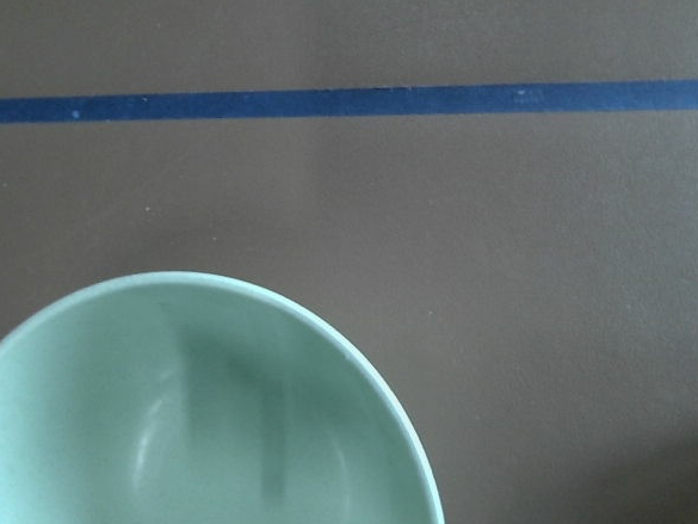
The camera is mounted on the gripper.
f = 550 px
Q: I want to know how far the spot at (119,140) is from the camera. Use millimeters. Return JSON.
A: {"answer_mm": 207}
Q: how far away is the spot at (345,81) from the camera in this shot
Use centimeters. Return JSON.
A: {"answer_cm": 19.6}
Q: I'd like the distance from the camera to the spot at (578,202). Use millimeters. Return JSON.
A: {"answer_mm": 180}
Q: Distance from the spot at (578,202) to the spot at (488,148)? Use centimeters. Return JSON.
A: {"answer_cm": 3.4}
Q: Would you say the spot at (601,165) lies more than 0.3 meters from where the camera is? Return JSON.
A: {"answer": false}
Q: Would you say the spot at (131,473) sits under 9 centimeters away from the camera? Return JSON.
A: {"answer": false}
